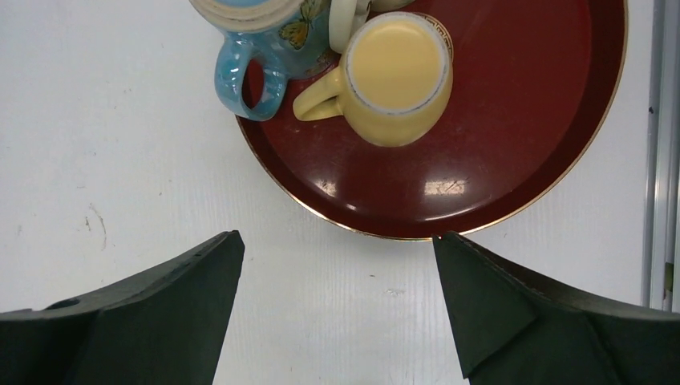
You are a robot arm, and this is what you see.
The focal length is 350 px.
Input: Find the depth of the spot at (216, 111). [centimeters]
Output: 31.5
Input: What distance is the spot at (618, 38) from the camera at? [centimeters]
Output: 24.8
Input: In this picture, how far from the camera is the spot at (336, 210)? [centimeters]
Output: 29.6
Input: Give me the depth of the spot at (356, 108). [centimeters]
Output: 20.2
